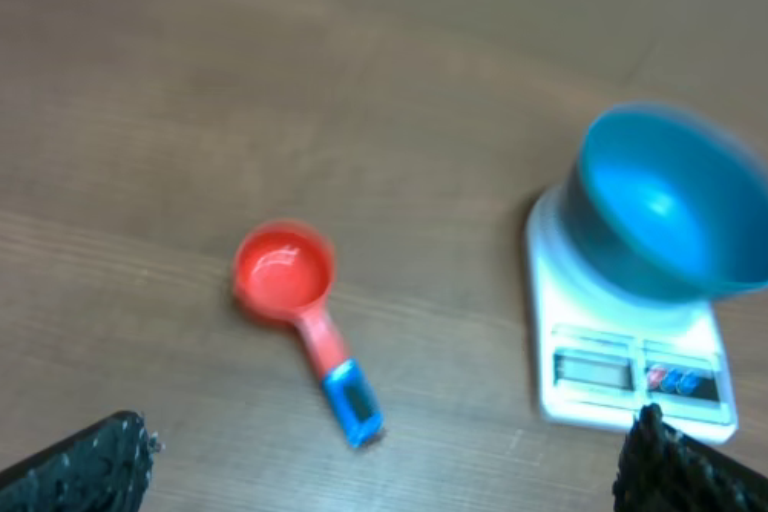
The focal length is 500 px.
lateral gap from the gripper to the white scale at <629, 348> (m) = 0.17 to the right
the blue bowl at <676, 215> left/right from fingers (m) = 0.24 to the right
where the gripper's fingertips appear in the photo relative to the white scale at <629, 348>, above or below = below
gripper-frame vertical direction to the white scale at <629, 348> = down
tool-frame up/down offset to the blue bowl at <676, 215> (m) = 0.08 down
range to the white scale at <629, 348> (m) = 0.37
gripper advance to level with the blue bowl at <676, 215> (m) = 0.33
